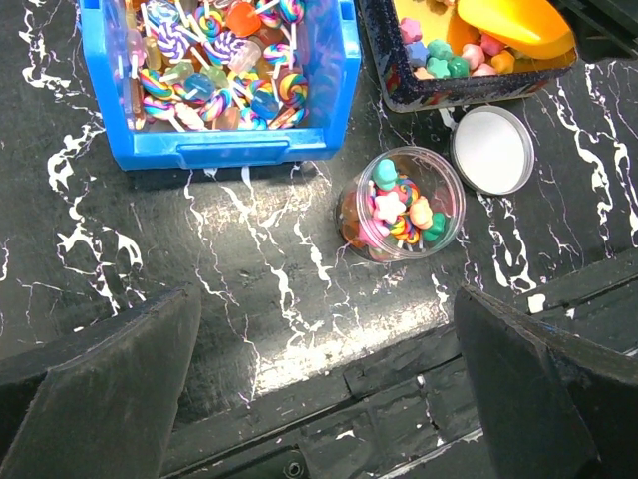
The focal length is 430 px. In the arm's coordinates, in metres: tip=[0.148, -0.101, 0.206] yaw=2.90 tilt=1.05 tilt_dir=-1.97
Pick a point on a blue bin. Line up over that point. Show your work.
Blue bin: pixel (226, 150)
Where the gripper would land: (259, 303)
Error right in the picture ~ -0.031 m
Error up in the picture ~ 0.101 m
Picture right, in the arm's axes = (cos(yaw), sin(yaw)) = (cos(2.90), sin(2.90)) = (-0.971, 0.239)
Picture up, in the arm's axes = (-sin(yaw), cos(yaw)) = (-0.239, -0.971)
Move = error right * picture right + error up * picture up = -0.031 * (-0.971, 0.239) + 0.101 * (-0.239, -0.971) = (0.006, -0.105) m
Goal = tip + move = (0.148, -0.101) + (0.006, -0.105) = (0.154, -0.206) m
Distance to move = sqrt(0.006**2 + (-0.105)**2) = 0.105 m
Lined up already (within 0.02 m)? 0.105 >= 0.02, so no
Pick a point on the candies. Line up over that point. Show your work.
Candies: pixel (216, 71)
Where the gripper would land: (259, 303)
Error right in the picture ~ -0.041 m
Error up in the picture ~ 0.165 m
Picture right, in the arm's axes = (cos(yaw), sin(yaw)) = (cos(2.90), sin(2.90)) = (-0.971, 0.239)
Picture up, in the arm's axes = (-sin(yaw), cos(yaw)) = (-0.239, -0.971)
Move = error right * picture right + error up * picture up = -0.041 * (-0.971, 0.239) + 0.165 * (-0.239, -0.971) = (0.000, -0.170) m
Goal = tip + move = (0.148, -0.101) + (0.000, -0.170) = (0.148, -0.271) m
Distance to move = sqrt(0.000**2 + (-0.170)**2) = 0.170 m
Lined up already (within 0.02 m)? 0.170 >= 0.02, so no
